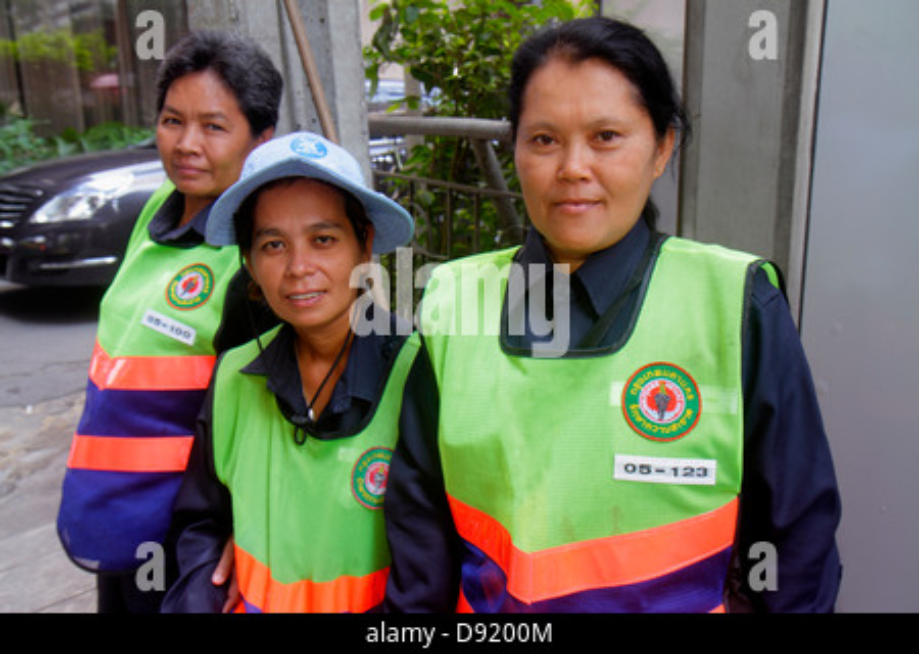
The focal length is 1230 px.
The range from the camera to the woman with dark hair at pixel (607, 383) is 54 inches.
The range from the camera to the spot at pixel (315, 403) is 63 inches.
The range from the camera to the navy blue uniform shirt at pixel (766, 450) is 53 inches.
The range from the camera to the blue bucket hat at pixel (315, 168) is 61 inches.
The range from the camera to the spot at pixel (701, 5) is 77 inches.
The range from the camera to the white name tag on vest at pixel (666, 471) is 53 inches.
